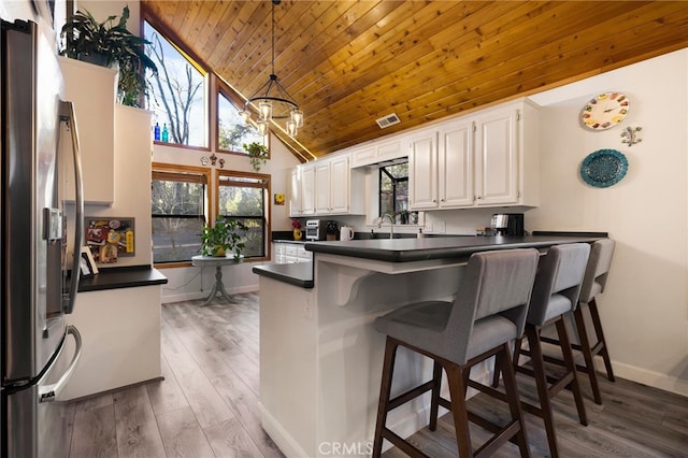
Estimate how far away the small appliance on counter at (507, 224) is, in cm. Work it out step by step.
Edge pixels: (490, 224), (524, 224)
Actual span ≈ 30.4 cm
Span in the image = 524 - 490 = 34 px
Focal length ≈ 320 px
Distance = focal length · actual span / span in the image = 320 · 30.4 / 34 = 286.1 cm
